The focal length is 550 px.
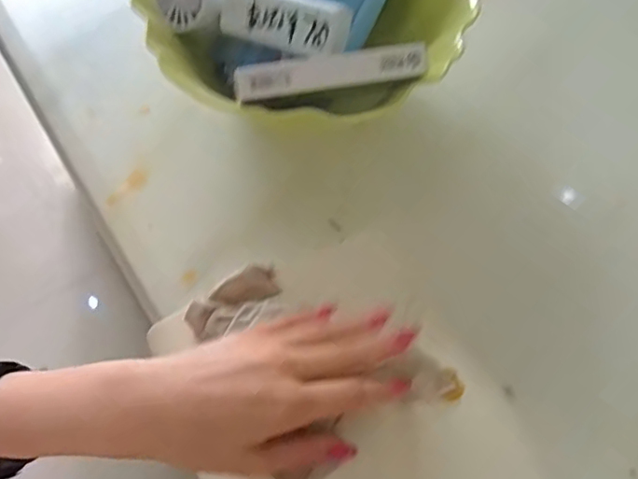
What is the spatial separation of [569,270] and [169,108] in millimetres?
380

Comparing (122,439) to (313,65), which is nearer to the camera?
(122,439)

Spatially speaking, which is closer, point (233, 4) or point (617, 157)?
point (233, 4)

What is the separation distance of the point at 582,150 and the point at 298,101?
283mm

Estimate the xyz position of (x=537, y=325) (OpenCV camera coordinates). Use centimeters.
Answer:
(17.7, 6.9, 45.5)

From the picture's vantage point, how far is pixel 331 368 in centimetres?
31.0

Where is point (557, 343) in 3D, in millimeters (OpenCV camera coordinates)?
(187, 81, 444)

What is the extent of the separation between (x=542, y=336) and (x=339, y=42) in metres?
0.278

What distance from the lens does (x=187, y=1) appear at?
0.415m

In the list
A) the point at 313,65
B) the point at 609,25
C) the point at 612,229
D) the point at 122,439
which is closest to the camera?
the point at 122,439

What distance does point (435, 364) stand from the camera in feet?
1.181

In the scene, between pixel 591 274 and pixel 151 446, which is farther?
pixel 591 274

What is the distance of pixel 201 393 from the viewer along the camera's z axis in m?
0.277

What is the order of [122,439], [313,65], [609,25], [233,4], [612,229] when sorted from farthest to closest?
[609,25] > [612,229] > [233,4] > [313,65] > [122,439]

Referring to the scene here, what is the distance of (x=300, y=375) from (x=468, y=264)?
0.241 metres

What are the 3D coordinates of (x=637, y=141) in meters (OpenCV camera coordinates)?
(0.286, -0.088, 0.508)

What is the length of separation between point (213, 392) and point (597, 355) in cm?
30.3

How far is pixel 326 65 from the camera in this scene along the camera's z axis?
1.206 ft

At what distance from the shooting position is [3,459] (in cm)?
27.5

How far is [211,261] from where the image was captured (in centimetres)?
41.8

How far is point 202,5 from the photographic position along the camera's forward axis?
0.412 meters

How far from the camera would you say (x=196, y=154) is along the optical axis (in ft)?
1.734

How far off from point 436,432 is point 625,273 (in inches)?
8.84
